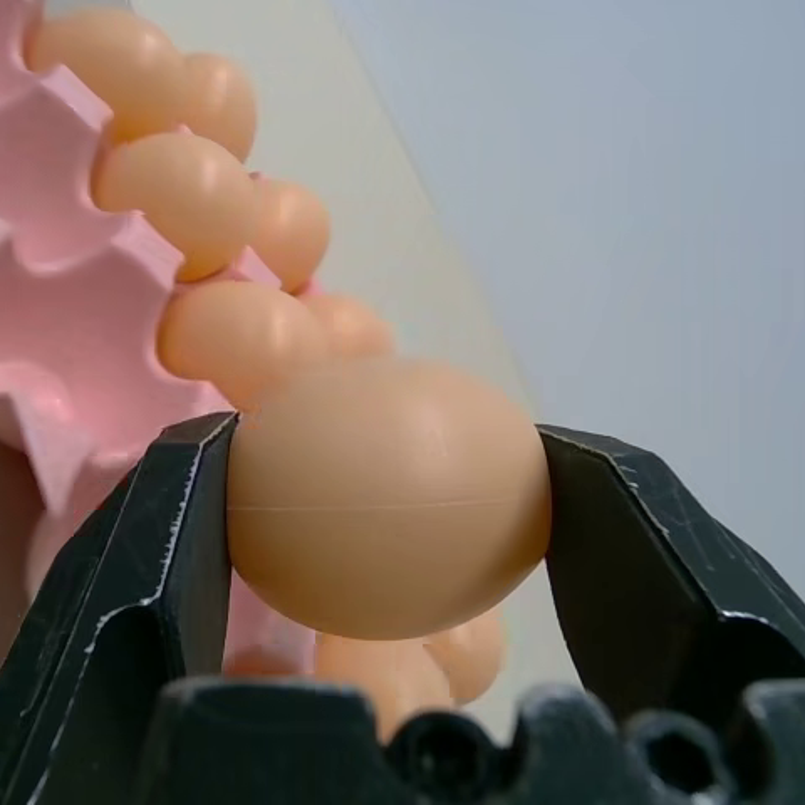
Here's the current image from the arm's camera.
Input: How wide is the egg seen at (388, 487), so I know how far to open the claw? Give it in meters.
Output: 0.043 m
